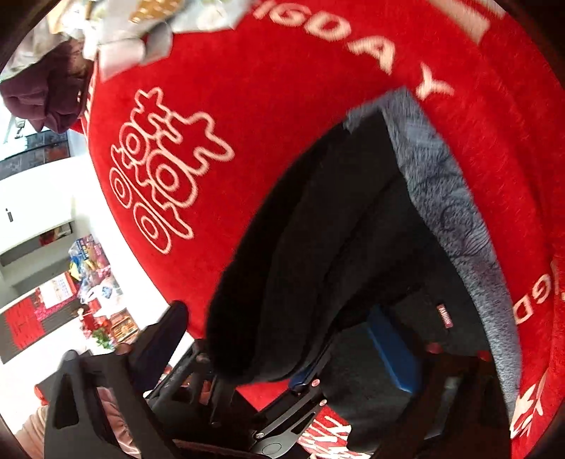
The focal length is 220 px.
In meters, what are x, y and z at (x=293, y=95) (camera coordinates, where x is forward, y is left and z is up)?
(0.115, -0.010, 0.094)

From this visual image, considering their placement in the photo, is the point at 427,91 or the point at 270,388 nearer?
the point at 427,91

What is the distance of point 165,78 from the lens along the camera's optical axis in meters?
0.146

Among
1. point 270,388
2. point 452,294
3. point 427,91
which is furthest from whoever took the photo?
point 270,388

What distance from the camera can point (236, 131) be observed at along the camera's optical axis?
0.458 feet

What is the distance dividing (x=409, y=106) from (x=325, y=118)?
5.2 cm

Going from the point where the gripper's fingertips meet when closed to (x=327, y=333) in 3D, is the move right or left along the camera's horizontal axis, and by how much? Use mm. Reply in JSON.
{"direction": "right", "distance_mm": 33}

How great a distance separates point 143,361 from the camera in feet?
0.218

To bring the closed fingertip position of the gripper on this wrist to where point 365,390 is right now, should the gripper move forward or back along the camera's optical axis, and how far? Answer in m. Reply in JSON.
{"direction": "forward", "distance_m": 0.026}

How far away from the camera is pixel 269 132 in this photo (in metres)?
0.130

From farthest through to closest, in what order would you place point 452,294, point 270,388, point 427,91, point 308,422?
point 270,388, point 308,422, point 452,294, point 427,91

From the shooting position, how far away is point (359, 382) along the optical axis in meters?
0.156

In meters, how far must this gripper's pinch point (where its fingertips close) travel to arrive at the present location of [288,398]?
0.082

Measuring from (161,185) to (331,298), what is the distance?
0.180 metres

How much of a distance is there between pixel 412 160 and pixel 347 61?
0.071 m

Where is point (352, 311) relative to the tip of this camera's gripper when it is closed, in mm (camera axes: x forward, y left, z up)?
(4, -49, -9)

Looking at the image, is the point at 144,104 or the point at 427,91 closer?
the point at 427,91

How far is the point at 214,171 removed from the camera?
0.159 m

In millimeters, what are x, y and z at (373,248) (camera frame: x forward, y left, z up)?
(116, -55, -3)

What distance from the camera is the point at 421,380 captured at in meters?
0.052

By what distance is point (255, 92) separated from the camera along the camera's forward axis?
123mm

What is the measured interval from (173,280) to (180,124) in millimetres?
170

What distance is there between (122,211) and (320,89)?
28.7cm

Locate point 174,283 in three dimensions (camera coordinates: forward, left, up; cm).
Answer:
(23.6, 12.1, -4.8)

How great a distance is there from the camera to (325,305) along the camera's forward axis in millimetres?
119

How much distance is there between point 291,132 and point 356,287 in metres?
0.104

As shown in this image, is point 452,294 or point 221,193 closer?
point 452,294
